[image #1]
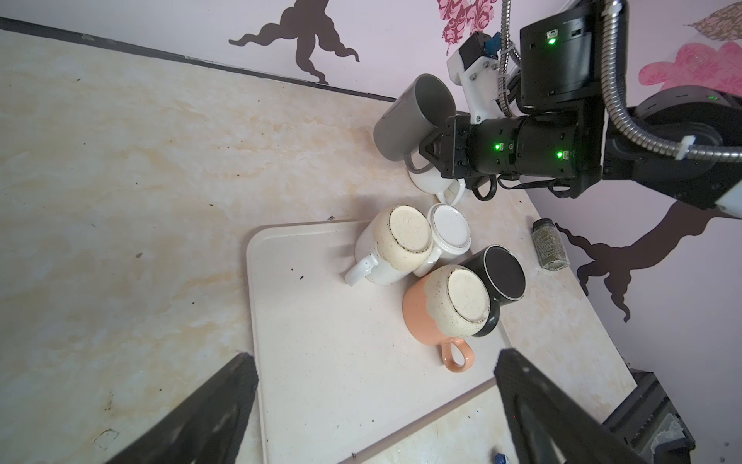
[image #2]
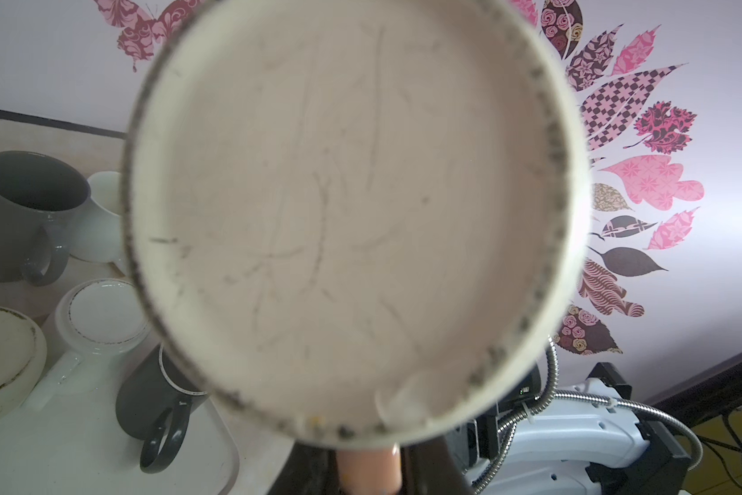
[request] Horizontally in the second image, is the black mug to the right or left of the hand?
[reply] left
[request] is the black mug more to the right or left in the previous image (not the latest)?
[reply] right
